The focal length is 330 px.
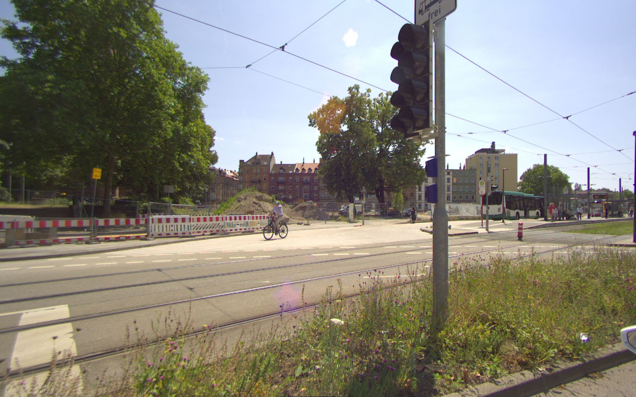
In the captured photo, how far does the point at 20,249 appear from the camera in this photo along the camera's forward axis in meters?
10.6

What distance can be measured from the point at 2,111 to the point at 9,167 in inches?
435

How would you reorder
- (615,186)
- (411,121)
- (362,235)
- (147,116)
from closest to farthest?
1. (411,121)
2. (362,235)
3. (147,116)
4. (615,186)

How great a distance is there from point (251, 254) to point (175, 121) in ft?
71.6

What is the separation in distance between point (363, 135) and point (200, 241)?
36.1 metres

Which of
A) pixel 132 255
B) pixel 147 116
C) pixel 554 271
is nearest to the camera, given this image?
pixel 554 271

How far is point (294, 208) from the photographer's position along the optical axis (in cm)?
4303

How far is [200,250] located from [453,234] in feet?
41.0

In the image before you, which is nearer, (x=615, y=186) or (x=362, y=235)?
(x=362, y=235)

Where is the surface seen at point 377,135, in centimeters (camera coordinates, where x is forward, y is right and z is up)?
(5443, 960, 1051)

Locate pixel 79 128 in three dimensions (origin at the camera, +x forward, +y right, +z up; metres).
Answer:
(22.89, -16.92, 4.90)

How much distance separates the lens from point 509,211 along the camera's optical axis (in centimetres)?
3540

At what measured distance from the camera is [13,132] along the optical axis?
21894 millimetres

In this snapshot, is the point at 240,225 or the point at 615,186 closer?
the point at 240,225

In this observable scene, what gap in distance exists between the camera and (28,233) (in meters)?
14.4

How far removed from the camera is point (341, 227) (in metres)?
23.5

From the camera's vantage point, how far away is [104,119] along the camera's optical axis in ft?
81.3

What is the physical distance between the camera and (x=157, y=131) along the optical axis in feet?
85.4

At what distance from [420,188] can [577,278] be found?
4.12 m

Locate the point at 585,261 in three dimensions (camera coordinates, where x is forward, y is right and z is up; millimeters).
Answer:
(6414, 5209, -1155)

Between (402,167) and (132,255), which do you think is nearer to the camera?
(132,255)

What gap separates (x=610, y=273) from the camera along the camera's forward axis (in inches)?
212

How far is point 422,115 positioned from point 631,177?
1657 cm
